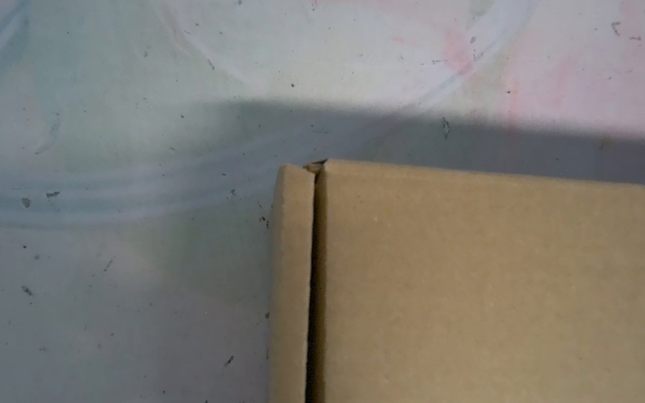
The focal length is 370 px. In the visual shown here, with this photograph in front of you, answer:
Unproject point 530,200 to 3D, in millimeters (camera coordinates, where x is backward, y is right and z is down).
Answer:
(-125, 64, 1)

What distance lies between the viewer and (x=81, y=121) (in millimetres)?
136

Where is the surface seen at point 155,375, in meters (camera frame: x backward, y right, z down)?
(-0.123, -0.062, 0.060)

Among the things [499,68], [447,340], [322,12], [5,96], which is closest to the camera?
[447,340]

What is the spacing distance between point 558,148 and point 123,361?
0.212m

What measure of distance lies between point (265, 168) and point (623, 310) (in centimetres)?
13.0

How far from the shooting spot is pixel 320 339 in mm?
95

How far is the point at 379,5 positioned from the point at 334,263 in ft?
0.414

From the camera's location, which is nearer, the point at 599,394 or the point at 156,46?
the point at 599,394

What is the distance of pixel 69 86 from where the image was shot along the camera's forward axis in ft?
0.452

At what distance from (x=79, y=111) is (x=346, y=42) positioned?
112mm

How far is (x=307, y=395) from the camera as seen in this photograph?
91 mm

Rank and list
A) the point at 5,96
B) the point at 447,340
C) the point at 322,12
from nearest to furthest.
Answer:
the point at 447,340
the point at 5,96
the point at 322,12

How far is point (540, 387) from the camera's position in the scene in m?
0.110

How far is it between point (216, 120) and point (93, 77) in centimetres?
4.8

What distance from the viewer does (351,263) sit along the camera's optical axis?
10.3 cm

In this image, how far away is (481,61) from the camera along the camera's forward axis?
0.629 ft

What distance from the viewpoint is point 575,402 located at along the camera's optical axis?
0.366 feet

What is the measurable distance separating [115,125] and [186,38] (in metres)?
0.044

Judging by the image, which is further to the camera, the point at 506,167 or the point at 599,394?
the point at 506,167

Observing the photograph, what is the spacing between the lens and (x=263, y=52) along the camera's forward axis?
16.2cm

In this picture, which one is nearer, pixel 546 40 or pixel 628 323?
pixel 628 323

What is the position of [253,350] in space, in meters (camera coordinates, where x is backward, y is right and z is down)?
(-0.135, -0.027, 0.055)
